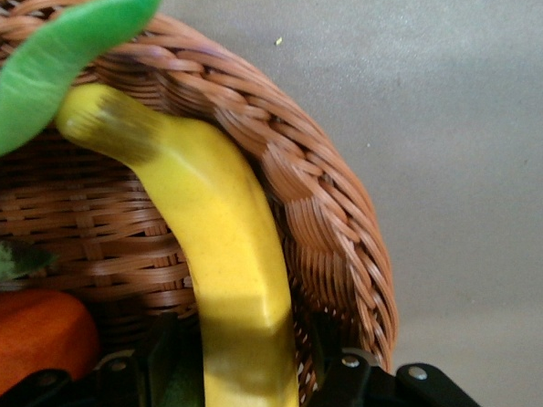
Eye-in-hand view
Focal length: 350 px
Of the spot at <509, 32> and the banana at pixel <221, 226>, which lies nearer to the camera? The banana at pixel <221, 226>.
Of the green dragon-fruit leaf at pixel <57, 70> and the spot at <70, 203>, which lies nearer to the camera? The green dragon-fruit leaf at pixel <57, 70>.
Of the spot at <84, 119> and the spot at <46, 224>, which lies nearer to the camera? The spot at <84, 119>.
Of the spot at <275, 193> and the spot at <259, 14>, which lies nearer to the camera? The spot at <275, 193>.
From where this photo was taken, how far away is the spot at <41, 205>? 163 millimetres.
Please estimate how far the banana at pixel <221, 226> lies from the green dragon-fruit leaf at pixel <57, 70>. 64 millimetres.
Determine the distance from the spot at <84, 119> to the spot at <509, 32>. 192 millimetres.
